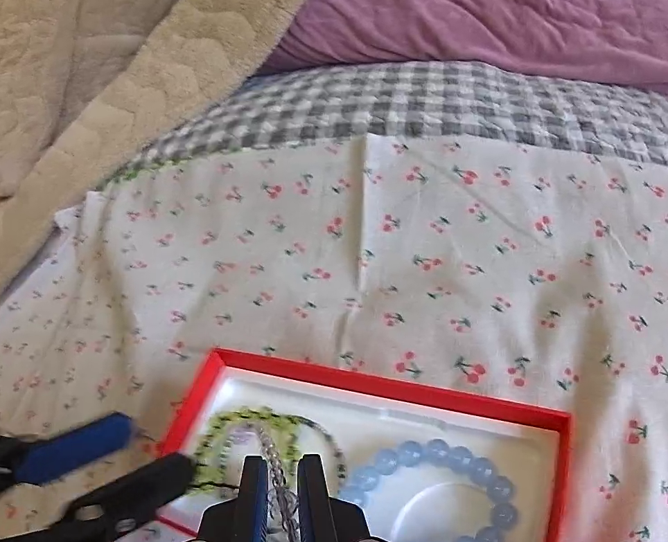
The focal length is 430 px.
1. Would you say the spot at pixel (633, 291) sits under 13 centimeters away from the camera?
nope
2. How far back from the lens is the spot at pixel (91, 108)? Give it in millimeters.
around 508 millimeters
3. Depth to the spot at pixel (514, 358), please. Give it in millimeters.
around 223 millimeters
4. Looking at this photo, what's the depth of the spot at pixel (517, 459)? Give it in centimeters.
around 15.7 centimeters
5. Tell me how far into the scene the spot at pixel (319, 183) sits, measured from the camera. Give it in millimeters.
around 330 millimeters
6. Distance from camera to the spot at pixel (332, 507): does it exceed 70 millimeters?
yep
